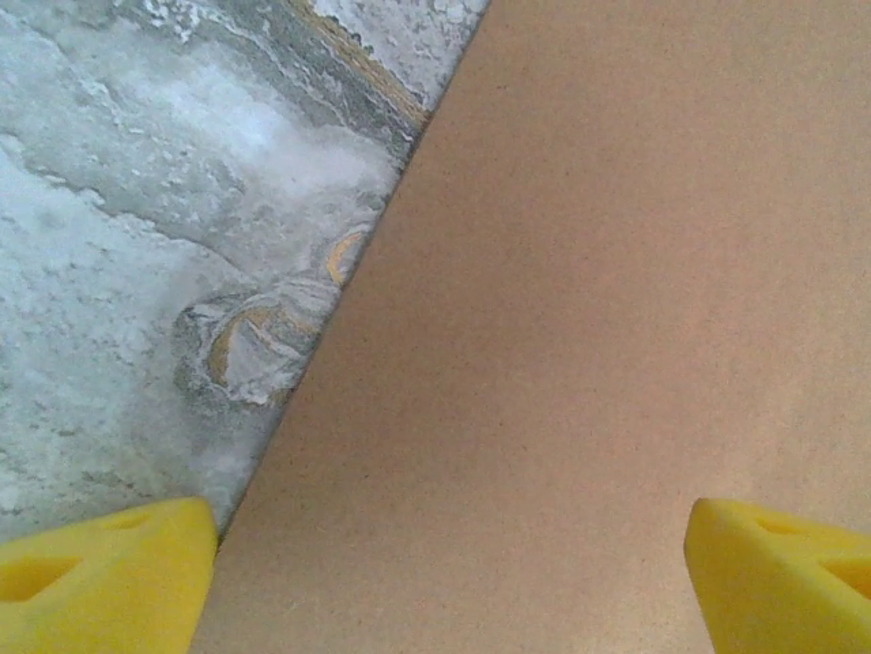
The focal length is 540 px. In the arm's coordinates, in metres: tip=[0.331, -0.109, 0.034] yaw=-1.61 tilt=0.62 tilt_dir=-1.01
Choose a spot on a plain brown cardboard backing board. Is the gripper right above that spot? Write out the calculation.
Plain brown cardboard backing board: at (600, 326)
Going straight down, the gripper lands at: (398, 487)
Error right in the picture ≈ 0.055 m
Error up in the picture ≈ 0.031 m
Picture right, in the arm's axes = (cos(yaw), sin(yaw)) = (cos(-1.61), sin(-1.61)) = (-0.039, -0.999)
Picture up, in the arm's axes = (-sin(yaw), cos(yaw)) = (0.999, -0.039)
Move = error right * picture right + error up * picture up = 0.055 * (-0.039, -0.999) + 0.031 * (0.999, -0.039) = (0.029, -0.056) m
Goal = tip + move = (0.331, -0.109) + (0.029, -0.056) = (0.360, -0.165) m
Distance to move = sqrt(0.029^2 + (-0.056)^2) = 0.063 m
Lined up (within 0.02 m)? 0.063 >= 0.02, so no
